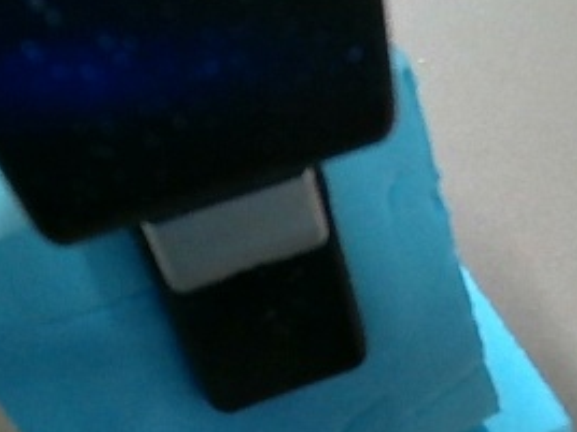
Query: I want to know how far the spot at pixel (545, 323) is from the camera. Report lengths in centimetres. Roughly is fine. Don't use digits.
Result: twenty-one centimetres
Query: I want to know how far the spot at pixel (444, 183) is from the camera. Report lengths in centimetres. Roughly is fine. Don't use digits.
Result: twenty-six centimetres
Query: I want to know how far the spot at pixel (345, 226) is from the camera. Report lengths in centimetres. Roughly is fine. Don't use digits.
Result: ten centimetres
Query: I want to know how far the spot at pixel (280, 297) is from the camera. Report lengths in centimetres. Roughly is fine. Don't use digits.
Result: ten centimetres
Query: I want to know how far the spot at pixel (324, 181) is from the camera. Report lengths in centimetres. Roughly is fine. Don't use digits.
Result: nine centimetres
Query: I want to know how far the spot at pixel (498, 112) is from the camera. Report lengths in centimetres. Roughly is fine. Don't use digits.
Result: twenty-eight centimetres
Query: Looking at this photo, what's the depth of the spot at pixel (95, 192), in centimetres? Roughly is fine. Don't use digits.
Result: eight centimetres
